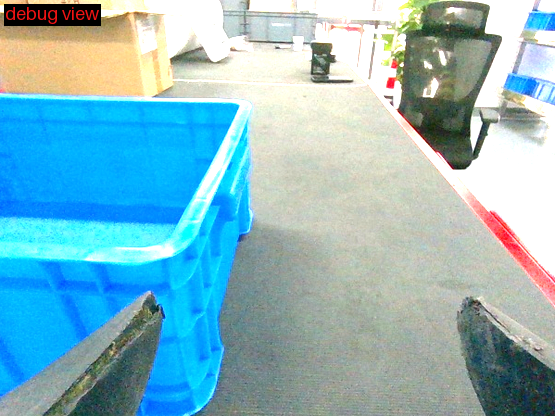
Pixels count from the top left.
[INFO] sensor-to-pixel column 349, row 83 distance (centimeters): 146.7
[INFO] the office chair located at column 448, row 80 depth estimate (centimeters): 202.8
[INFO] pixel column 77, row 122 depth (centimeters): 49.0
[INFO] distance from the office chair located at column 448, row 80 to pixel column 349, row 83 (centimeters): 88.5
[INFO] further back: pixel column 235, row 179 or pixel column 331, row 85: pixel column 331, row 85
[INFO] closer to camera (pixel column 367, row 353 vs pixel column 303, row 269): pixel column 367, row 353
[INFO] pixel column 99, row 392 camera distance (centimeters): 6.8
